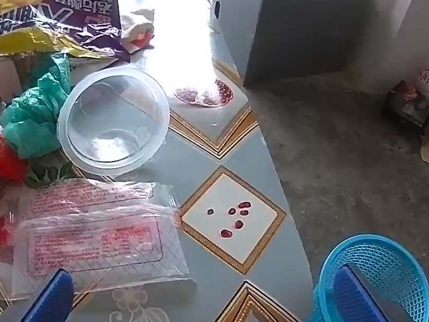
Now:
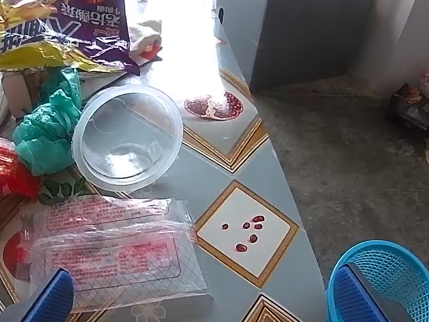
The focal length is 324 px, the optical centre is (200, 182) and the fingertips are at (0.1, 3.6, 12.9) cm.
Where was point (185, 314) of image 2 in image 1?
[167, 299]
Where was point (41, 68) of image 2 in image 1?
[31, 53]
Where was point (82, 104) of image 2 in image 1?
[70, 88]
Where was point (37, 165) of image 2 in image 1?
[24, 148]
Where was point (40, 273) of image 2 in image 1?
[22, 255]
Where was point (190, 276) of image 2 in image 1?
[173, 260]
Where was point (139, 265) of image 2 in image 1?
[121, 248]
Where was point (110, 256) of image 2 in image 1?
[93, 238]
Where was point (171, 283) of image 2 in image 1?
[153, 267]
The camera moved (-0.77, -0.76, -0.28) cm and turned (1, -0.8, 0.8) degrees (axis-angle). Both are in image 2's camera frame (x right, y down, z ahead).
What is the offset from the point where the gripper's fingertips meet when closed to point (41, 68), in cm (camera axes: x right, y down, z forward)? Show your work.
Same point in image 1: (31, 53)
Lens distortion: too large to triangulate
Estimated depth ≈ 27.6 cm
Right of the camera ≈ -15.7 cm
Down from the camera ≈ -11.1 cm
From the fingertips = (right, down, depth) - fingertips = (-15.7, -11.1, 27.6) - (0.1, 3.6, 12.9) = (-15.8, -14.7, 14.7) cm
Would closing now pinch that exact spot? no
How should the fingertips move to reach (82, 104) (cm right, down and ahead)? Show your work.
Same point in image 1: (70, 88)
Lens distortion: too large to triangulate
Estimated depth ≈ 27.8 cm
Right of the camera ≈ -10.9 cm
Down from the camera ≈ -7.1 cm
From the fingertips = (right, down, depth) - fingertips = (-10.9, -7.1, 27.8) - (0.1, 3.6, 12.9) = (-11.0, -10.7, 14.9) cm
Would closing now pinch that exact spot? no
